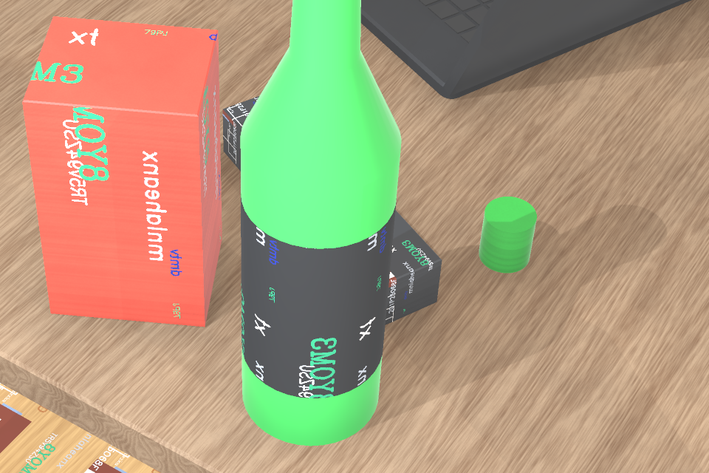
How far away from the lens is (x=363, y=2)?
110.1cm

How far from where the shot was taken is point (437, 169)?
39.20 inches

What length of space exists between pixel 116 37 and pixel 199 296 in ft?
0.504

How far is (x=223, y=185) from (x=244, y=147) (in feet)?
0.850

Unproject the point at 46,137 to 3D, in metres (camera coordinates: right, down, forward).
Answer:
(-0.159, -0.051, 0.796)

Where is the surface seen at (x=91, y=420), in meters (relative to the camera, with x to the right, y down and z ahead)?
(-0.146, 0.102, 0.856)

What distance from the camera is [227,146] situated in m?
0.988

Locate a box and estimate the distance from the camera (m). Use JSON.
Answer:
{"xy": [127, 168], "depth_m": 0.806}

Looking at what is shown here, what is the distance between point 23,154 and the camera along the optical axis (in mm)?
987

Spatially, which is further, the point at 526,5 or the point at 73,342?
the point at 526,5

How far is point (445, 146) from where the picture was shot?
1.012 m

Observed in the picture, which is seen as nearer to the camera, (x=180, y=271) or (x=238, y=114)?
(x=180, y=271)

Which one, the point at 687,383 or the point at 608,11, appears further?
the point at 608,11

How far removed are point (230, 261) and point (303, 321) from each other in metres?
0.174

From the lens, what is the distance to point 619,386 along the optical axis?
872 millimetres

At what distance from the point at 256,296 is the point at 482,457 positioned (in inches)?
6.31

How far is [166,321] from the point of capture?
0.887 m

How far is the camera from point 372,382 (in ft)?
2.701
